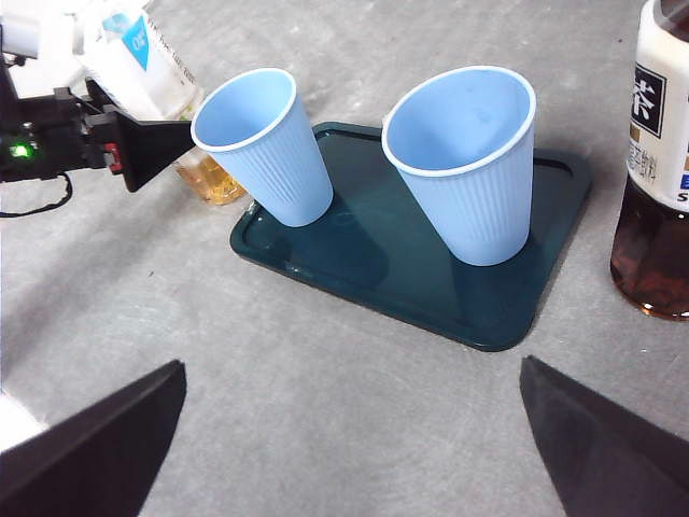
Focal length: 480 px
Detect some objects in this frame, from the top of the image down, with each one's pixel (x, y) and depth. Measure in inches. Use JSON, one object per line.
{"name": "light blue cup", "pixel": [255, 125], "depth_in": 15.4}
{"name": "light blue cup", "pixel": [461, 140], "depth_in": 12.5}
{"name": "dark green tray", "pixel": [374, 247], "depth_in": 14.7}
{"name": "dark brown tea bottle", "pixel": [649, 263], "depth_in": 9.4}

